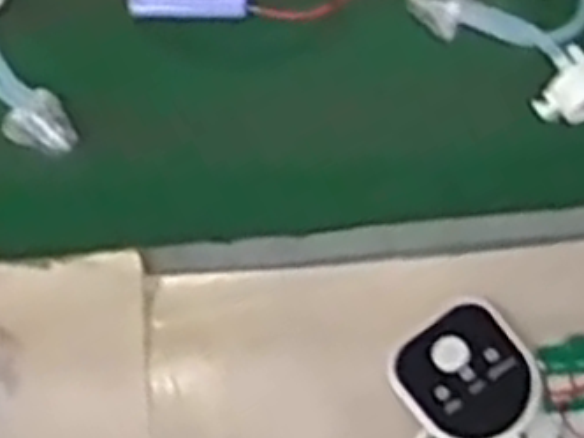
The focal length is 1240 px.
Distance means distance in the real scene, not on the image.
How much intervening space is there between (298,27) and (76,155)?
0.109 m

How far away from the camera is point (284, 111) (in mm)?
540

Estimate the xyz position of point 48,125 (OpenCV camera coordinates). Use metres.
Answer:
(-0.099, -0.039, 0.525)

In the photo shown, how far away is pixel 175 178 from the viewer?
54.4 cm

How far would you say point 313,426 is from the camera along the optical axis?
0.483m

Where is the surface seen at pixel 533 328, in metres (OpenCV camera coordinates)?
(0.096, 0.043, 0.481)

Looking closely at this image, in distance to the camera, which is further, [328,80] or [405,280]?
[328,80]

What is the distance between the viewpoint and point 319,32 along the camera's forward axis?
1.756 feet

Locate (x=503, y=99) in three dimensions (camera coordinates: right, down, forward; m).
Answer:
(0.091, -0.051, 0.521)

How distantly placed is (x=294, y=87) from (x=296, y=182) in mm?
41

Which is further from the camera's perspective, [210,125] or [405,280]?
[210,125]

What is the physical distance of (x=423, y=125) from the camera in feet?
1.740

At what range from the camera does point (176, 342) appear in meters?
0.494

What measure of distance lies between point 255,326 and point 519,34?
0.166 m

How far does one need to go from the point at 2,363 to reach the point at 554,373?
0.212 metres

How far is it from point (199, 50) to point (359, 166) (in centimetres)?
8.6

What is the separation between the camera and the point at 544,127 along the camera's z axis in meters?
0.514

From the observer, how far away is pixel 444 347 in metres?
0.476

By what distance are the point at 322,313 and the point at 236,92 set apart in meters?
0.113

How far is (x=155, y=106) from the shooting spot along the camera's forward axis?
545 millimetres
